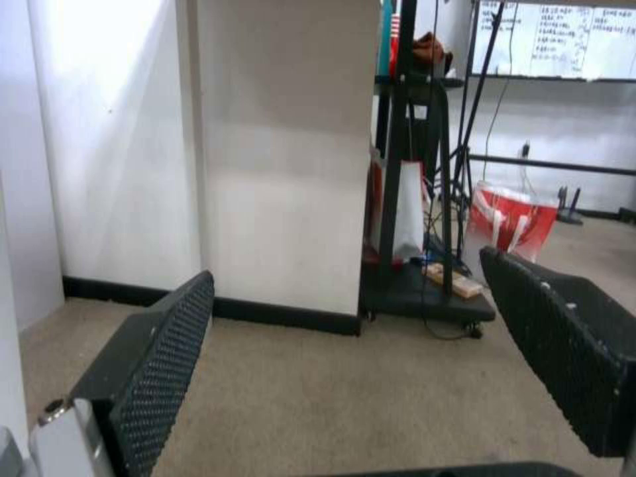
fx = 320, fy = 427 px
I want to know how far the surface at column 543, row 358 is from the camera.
Roughly 8.5 cm
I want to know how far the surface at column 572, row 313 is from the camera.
Roughly 7.6 cm
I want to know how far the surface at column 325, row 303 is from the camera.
Roughly 91.7 cm
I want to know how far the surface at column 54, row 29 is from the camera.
Roughly 81.7 cm
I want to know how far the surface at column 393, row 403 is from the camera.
Roughly 71.7 cm
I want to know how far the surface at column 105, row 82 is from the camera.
Roughly 83.7 cm
